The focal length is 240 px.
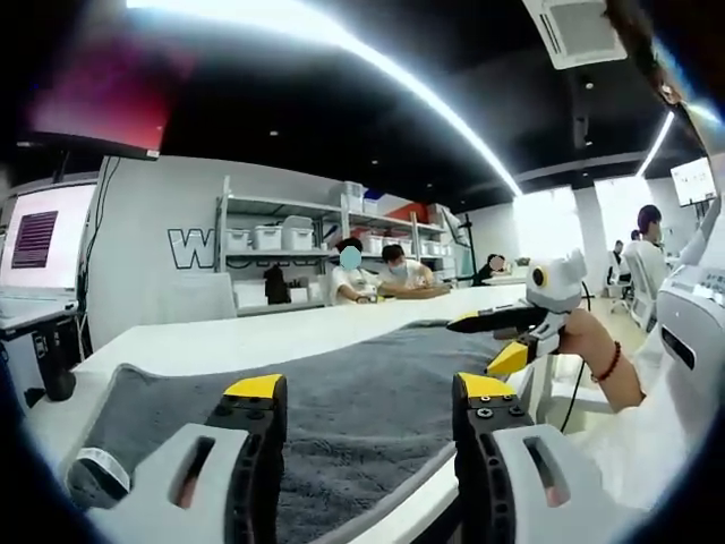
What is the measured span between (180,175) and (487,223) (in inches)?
231.04

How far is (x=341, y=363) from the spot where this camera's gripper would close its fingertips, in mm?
272

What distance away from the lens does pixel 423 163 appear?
3523mm

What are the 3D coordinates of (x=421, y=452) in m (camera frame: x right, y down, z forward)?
(0.042, 0.137, 0.140)

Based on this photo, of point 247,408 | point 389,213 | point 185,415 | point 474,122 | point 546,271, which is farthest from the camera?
point 389,213

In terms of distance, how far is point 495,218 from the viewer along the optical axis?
488.8 cm

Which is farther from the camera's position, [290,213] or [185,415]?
[290,213]

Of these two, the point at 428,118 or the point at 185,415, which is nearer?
the point at 185,415

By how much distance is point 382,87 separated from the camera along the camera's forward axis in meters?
1.910

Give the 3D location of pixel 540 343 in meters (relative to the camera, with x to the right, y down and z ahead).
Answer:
(0.180, 0.075, 0.192)

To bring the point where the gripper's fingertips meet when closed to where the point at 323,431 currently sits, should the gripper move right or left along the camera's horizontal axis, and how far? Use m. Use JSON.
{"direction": "left", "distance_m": 0.037}

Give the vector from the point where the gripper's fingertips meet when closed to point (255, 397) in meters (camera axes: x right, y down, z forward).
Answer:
(-0.043, 0.001, -0.043)

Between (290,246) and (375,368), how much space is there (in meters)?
2.315

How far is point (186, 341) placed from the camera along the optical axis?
513 mm

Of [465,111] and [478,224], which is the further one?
[478,224]

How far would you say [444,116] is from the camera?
6.693 feet

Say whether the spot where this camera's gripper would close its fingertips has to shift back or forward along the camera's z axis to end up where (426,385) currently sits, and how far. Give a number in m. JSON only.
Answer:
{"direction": "forward", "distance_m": 0.138}

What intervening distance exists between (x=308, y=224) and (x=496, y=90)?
271.7 cm

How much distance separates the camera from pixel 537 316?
0.253 m

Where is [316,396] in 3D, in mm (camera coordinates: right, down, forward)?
(-61, 150, 257)

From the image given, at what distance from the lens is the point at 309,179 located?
134.74 inches

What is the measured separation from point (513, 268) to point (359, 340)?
3.509m

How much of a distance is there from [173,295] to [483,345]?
51.37 inches

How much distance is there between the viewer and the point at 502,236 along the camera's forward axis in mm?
4762

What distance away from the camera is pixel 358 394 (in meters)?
0.258

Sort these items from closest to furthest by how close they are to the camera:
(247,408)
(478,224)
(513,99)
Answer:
(247,408)
(513,99)
(478,224)

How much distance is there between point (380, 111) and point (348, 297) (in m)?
2.088
